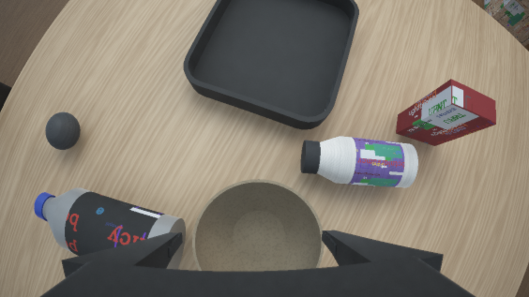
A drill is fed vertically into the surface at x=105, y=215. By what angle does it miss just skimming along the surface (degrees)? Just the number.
49
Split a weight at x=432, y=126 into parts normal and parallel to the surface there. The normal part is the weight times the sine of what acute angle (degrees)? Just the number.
0
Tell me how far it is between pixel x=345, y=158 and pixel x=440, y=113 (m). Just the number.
0.092
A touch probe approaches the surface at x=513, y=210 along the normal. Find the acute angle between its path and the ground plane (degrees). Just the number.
90
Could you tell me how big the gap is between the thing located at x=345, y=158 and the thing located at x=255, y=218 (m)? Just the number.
0.023
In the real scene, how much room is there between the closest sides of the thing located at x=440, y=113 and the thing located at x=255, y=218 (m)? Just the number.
0.127
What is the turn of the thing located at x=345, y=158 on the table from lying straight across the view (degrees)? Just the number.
5
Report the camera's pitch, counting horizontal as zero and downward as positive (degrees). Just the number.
80
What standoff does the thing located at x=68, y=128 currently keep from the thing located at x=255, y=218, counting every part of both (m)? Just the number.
0.173
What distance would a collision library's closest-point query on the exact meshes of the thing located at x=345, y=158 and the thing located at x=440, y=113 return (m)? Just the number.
0.015
